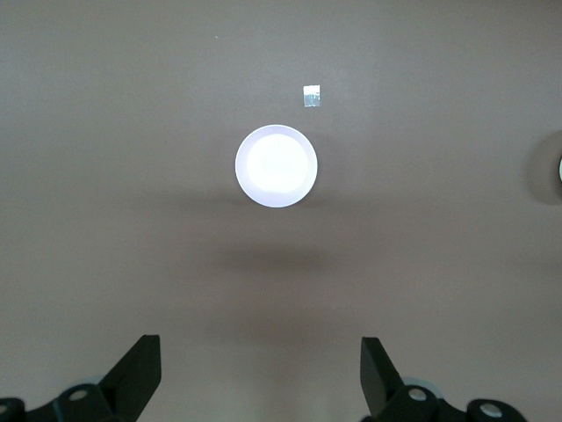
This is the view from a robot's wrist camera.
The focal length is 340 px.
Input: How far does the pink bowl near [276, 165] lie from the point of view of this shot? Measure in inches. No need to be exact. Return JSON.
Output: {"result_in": 21}
